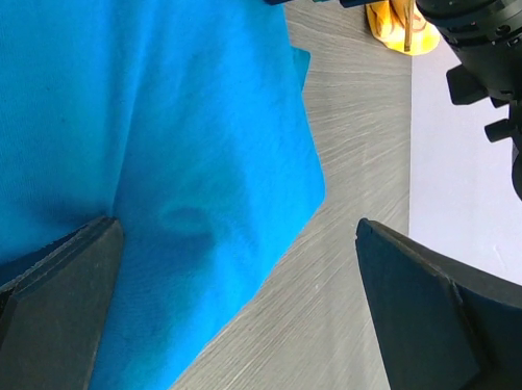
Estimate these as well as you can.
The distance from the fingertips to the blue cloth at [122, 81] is 6.4 centimetres.
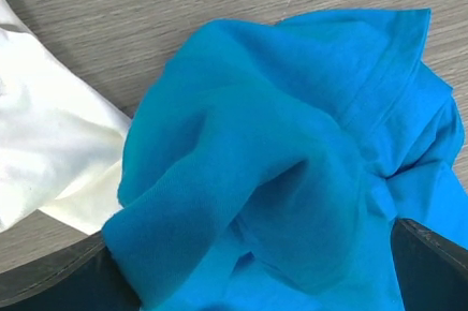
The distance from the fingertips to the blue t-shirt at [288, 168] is 2.2 centimetres.
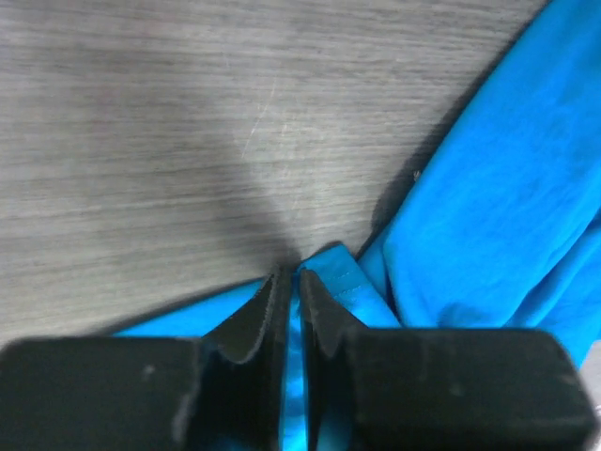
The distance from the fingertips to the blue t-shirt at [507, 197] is 9.1 centimetres.
